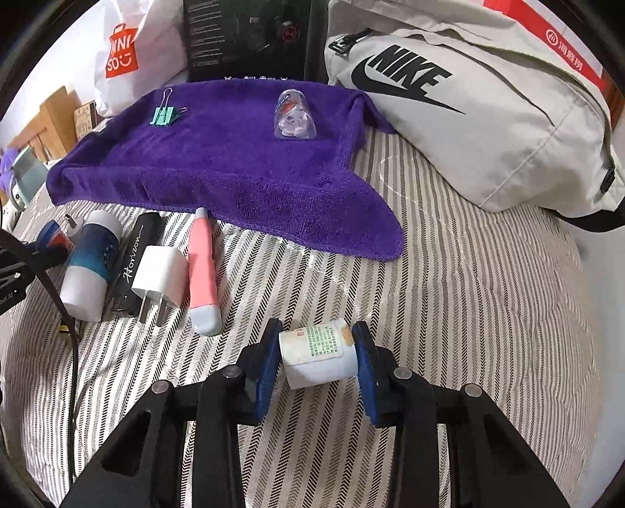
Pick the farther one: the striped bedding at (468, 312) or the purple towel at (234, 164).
Ranking the striped bedding at (468, 312) and the purple towel at (234, 164) by depth, the farther comes out as the purple towel.

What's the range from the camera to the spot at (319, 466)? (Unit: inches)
Measured from the camera, the spot at (319, 466) is 3.5 in away.

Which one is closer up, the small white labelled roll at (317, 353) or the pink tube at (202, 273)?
Of the two, the small white labelled roll at (317, 353) and the pink tube at (202, 273), the one nearest the camera is the small white labelled roll.

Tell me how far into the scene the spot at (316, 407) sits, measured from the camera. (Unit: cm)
Relative to the camera, the spot at (316, 407) sits at a depth of 10.6 cm.

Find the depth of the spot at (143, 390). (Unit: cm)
Looking through the camera, the spot at (143, 390) is about 9.6 cm away.

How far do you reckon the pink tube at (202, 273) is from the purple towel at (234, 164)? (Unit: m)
The segment joining the pink tube at (202, 273) and the purple towel at (234, 164) has a length of 0.111 m.

